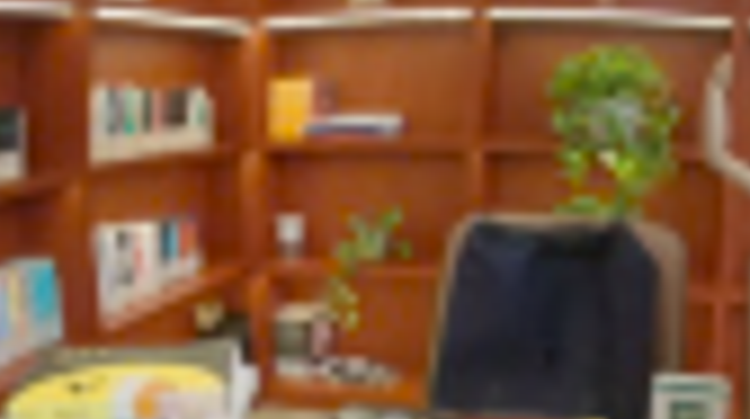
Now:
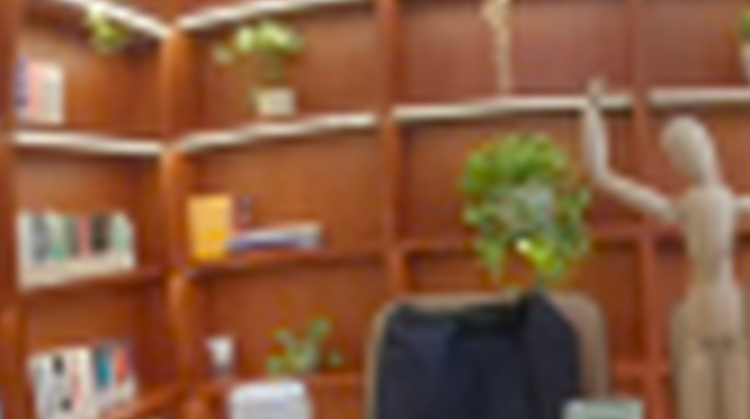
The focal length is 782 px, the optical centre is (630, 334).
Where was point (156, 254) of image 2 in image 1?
[232, 131]
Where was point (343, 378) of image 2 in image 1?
[411, 271]
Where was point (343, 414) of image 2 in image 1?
[409, 309]
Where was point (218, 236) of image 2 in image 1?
[298, 117]
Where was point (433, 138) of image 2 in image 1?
[526, 39]
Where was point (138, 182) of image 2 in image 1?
[220, 59]
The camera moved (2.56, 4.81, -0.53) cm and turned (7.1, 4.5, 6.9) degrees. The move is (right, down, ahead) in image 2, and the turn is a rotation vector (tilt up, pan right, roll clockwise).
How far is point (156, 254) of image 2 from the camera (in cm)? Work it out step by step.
In image 1: (232, 131)
Lens distortion: too large to triangulate
Depth ≈ 236.3 cm
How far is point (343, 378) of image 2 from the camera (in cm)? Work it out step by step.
In image 1: (411, 271)
Lens distortion: too large to triangulate
Depth ≈ 246.3 cm
